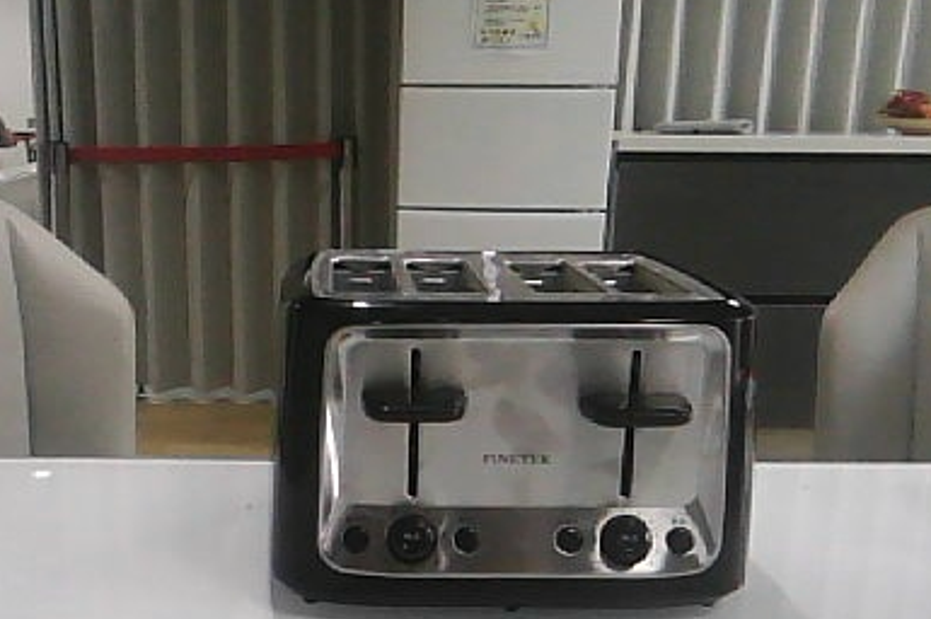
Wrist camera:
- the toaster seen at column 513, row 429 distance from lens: 63 centimeters
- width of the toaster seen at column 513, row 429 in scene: 25 centimeters
